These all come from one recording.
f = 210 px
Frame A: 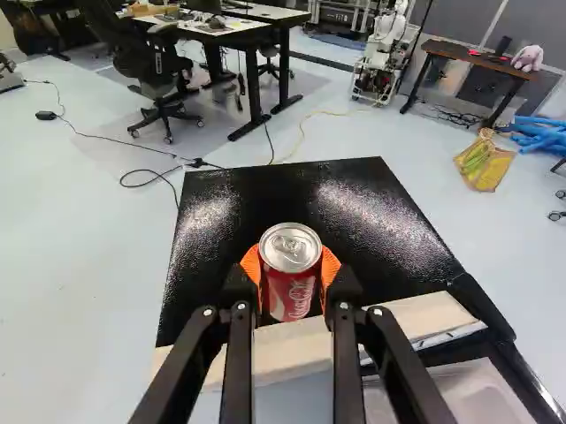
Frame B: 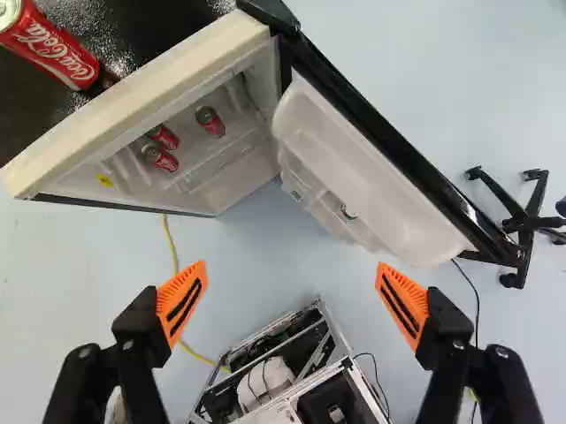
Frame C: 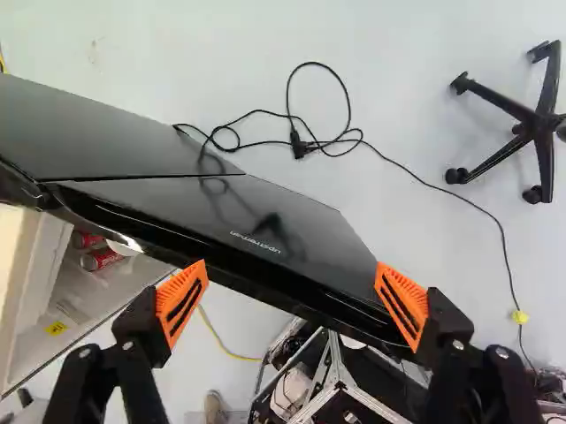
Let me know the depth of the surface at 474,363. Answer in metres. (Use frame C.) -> 0.099 meters.
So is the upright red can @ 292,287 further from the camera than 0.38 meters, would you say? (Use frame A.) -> Nope.
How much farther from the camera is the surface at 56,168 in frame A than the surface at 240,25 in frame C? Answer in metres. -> 0.698 meters.
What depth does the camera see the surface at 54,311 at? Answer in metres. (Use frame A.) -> 0.970 meters.
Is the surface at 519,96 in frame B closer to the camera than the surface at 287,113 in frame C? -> Nope.
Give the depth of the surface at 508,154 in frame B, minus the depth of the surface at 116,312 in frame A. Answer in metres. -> 0.152 meters.
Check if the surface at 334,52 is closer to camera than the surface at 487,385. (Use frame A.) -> Nope.
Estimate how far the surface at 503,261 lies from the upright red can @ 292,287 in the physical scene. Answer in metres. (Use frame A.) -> 1.790 meters.
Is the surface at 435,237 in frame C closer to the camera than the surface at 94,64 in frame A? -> Yep.
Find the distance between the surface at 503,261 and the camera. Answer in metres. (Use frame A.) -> 1.324 meters.
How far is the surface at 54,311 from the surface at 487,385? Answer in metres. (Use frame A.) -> 1.577 meters.
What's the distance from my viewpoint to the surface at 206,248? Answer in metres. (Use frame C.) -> 0.240 meters.
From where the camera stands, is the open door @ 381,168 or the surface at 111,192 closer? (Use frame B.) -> The open door @ 381,168.
